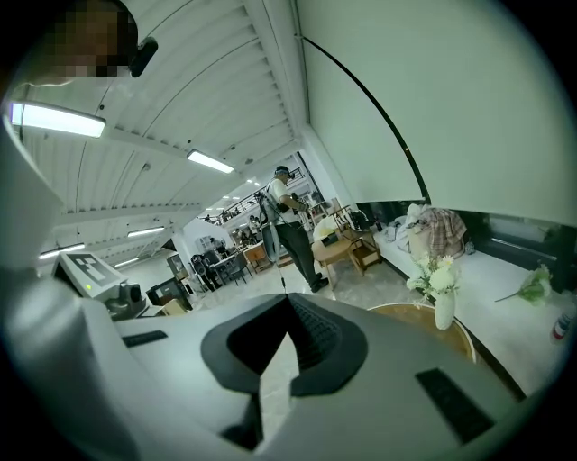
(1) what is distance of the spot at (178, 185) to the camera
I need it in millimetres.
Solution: 2647 mm
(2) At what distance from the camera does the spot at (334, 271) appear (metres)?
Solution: 2.034 m
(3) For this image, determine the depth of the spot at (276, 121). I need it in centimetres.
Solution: 235.7 cm
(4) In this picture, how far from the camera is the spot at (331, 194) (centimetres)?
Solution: 314.4 cm
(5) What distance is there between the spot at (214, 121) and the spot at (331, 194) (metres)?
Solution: 2.797 m
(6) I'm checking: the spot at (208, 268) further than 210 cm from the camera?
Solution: Yes
